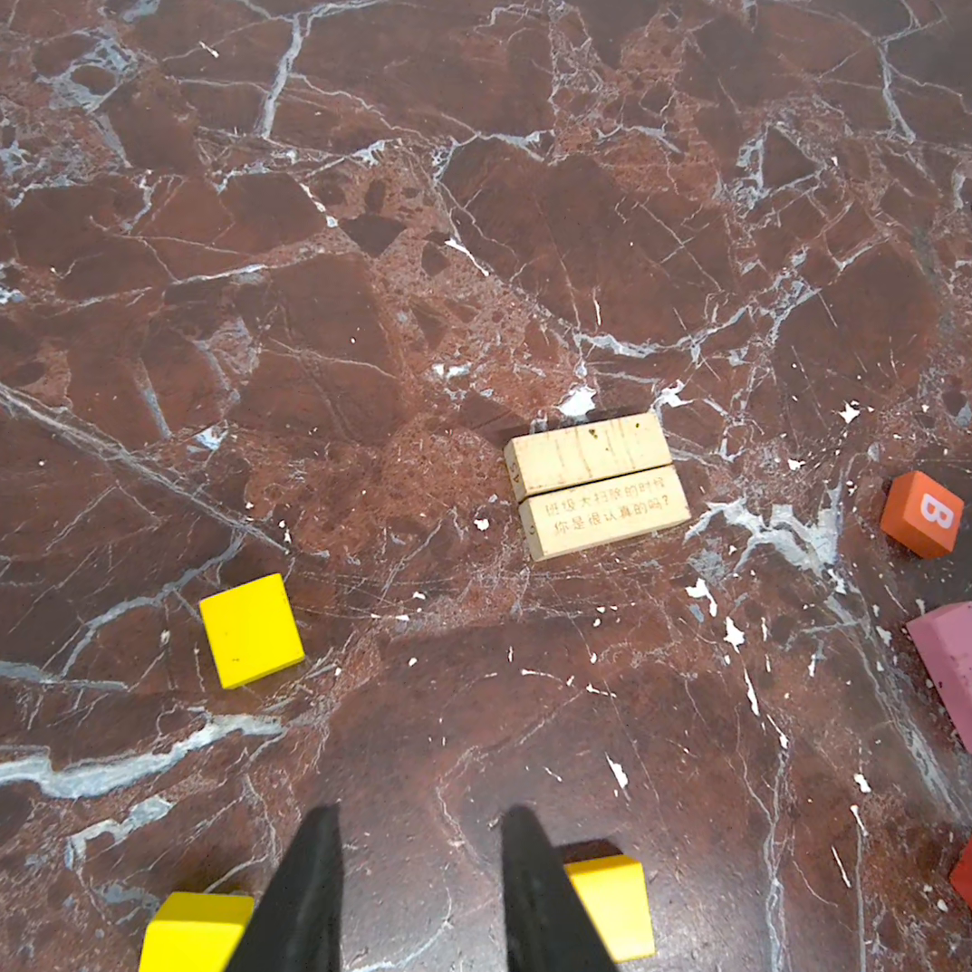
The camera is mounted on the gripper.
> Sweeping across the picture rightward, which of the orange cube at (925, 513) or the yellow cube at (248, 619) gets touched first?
the yellow cube
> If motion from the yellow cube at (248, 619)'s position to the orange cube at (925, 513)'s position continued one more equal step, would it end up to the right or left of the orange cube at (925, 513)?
right
